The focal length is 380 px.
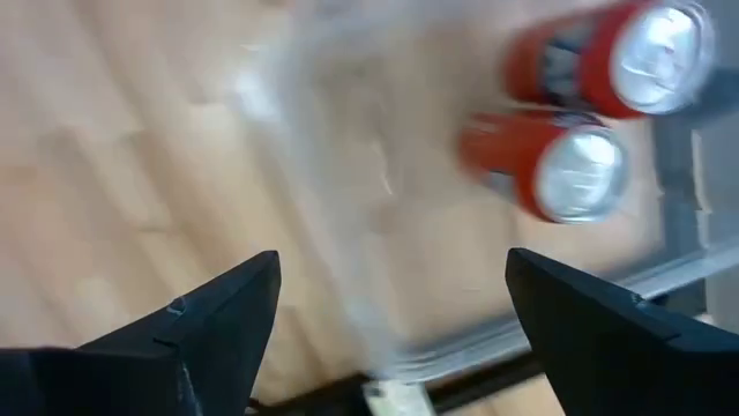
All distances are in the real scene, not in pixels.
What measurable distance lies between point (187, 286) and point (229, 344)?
0.917 ft

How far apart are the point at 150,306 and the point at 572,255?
15.26 inches

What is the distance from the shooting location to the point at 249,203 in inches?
12.06

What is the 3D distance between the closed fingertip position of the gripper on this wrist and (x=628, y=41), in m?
0.162

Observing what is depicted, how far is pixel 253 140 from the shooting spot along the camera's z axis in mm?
291

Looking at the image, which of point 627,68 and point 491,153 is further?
point 491,153

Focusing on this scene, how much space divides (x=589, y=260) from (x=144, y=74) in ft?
1.358

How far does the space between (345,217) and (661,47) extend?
229mm

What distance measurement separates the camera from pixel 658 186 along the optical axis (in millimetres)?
345

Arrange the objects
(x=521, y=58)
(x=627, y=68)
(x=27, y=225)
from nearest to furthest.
(x=627, y=68) → (x=521, y=58) → (x=27, y=225)

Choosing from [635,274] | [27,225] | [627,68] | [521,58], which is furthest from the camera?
[635,274]

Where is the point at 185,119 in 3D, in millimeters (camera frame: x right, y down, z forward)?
(-136, -66, 281)

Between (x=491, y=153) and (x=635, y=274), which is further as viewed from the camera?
(x=635, y=274)

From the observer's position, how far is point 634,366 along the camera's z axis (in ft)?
0.223

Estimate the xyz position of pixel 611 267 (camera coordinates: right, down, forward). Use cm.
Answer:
(24.1, 5.9, 36.7)

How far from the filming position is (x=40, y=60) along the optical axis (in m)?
0.258

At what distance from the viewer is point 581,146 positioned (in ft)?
0.624

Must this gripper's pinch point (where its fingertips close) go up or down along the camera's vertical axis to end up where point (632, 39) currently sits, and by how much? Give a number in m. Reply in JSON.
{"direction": "up", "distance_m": 0.097}

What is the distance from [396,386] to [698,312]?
33.0 centimetres

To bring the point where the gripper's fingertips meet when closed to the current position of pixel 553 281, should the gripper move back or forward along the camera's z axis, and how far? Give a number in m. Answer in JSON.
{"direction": "back", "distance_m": 0.018}

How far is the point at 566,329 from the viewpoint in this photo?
0.286 feet

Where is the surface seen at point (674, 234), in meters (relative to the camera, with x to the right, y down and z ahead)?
(0.301, 0.026, 0.363)

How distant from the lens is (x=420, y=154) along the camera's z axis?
0.310m

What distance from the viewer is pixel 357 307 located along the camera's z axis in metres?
0.348

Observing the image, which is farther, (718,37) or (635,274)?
(635,274)

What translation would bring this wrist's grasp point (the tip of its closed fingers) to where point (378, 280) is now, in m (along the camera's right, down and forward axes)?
(0.000, 0.047, 0.232)

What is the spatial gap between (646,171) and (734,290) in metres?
0.184
